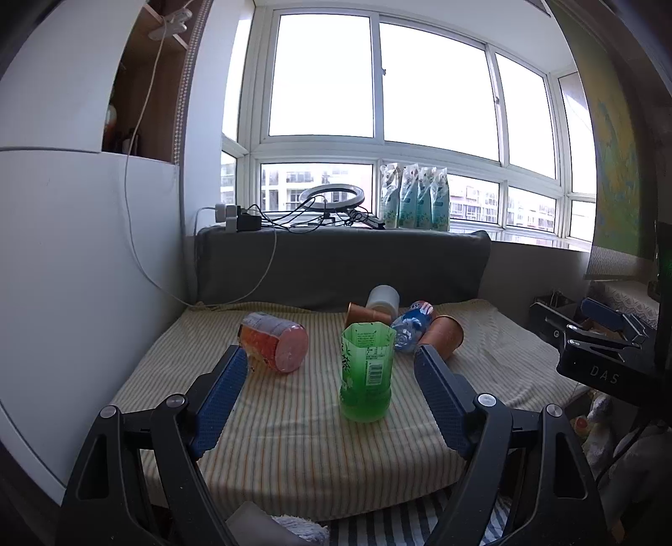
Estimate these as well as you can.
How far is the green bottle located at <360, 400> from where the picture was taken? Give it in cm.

27.5

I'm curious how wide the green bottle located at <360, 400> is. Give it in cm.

5.5

